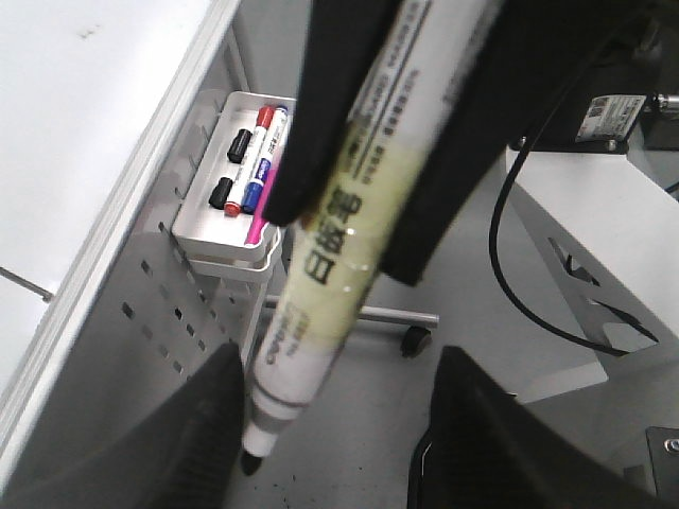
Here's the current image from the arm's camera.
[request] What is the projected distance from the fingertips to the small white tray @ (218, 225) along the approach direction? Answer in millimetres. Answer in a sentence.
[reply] Depth-wise, along the approach, the small white tray @ (218, 225) lies in front of the fingers by 386 millimetres.
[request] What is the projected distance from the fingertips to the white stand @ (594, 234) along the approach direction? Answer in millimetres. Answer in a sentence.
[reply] Depth-wise, along the approach, the white stand @ (594, 234) lies in front of the fingers by 316 millimetres.
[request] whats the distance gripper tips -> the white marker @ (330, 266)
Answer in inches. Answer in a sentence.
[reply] Right now, the white marker @ (330, 266) is 1.3 inches from the gripper tips.
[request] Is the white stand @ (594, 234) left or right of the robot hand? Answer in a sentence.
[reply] In the photo, the white stand @ (594, 234) is found to the right of the gripper.
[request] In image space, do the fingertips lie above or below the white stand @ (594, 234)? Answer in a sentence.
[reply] In the photo, the fingertips are below the white stand @ (594, 234).
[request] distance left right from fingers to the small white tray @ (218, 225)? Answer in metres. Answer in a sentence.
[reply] Measured sideways from the fingers, the position of the small white tray @ (218, 225) is 0.114 metres to the left.
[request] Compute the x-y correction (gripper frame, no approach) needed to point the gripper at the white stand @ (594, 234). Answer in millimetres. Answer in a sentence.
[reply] It's 219 millimetres to the right and 85 millimetres down in the gripper's frame.
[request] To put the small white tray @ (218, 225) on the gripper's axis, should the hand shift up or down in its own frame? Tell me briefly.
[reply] Move down.
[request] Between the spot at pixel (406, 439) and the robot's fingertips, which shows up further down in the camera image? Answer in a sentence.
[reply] In the camera image, the spot at pixel (406, 439) appears further down.
